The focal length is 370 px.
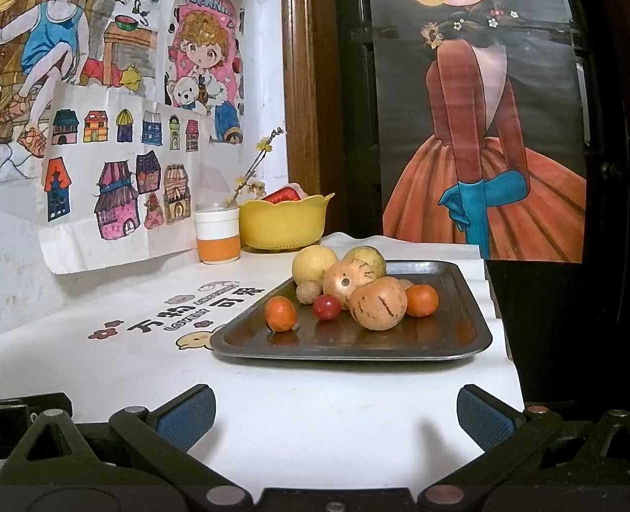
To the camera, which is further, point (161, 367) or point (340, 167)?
point (340, 167)

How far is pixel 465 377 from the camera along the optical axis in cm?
20.8

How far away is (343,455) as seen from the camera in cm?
15.1

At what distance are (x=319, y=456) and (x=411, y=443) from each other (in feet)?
0.143

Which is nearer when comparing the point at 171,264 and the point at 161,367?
the point at 161,367

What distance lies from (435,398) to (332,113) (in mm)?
864

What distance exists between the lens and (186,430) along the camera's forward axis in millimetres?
106

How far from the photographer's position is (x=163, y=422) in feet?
0.300

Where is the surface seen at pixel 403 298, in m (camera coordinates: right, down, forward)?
(0.069, 0.033, 0.284)

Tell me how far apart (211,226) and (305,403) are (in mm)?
484

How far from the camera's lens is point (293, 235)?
69.4 cm

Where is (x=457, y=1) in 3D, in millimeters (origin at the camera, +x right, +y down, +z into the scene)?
(390, -748, 838)

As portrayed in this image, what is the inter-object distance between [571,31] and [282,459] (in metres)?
1.215

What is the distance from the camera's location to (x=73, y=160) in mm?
408

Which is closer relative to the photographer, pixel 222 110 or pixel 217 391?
pixel 217 391

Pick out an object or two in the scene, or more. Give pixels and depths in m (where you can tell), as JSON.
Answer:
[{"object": "yellow lemon", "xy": [314, 264], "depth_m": 0.405}, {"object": "poster", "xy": [481, 127], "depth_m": 0.893}, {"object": "yellow bowl", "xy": [285, 222], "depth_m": 0.675}, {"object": "dark metal tray", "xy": [437, 346]}, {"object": "red cherry tomato", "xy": [327, 307], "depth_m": 0.328}]

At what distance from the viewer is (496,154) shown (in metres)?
0.894

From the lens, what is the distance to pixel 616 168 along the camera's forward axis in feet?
2.505
